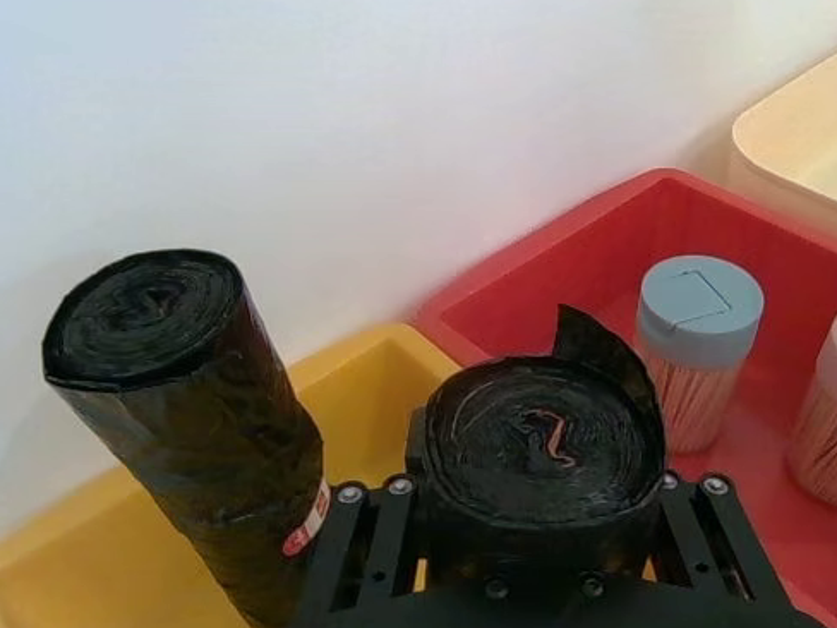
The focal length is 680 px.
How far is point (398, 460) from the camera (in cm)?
31.3
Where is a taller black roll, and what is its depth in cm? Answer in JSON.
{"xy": [158, 350], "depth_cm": 14.6}
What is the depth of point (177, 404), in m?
0.147
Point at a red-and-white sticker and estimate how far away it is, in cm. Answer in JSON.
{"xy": [295, 543], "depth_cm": 20.0}
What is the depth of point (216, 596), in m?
0.274
